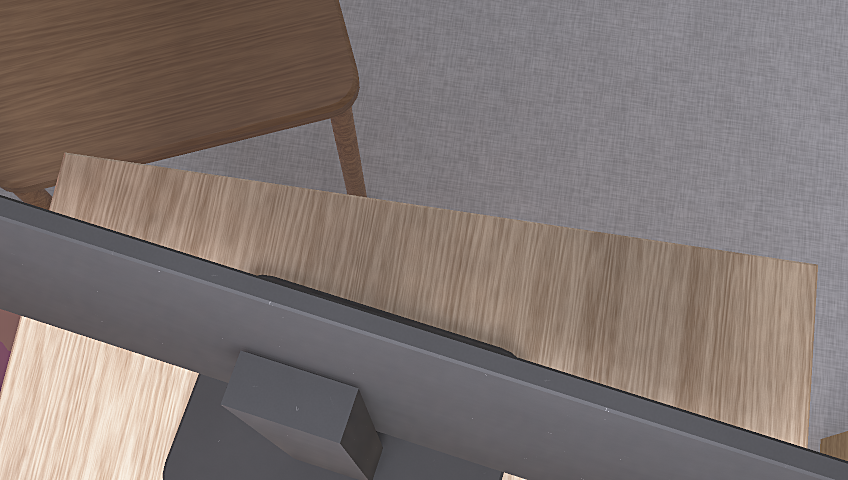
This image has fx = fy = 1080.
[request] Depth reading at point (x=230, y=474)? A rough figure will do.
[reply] 729 millimetres
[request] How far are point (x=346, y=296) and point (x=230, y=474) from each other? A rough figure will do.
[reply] 146 millimetres
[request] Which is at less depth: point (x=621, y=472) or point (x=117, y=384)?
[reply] point (x=621, y=472)
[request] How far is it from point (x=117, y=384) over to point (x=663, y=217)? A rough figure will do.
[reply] 1106 millimetres
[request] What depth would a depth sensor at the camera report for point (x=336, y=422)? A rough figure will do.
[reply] 470 millimetres
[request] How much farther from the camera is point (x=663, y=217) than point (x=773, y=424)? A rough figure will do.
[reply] 938 millimetres
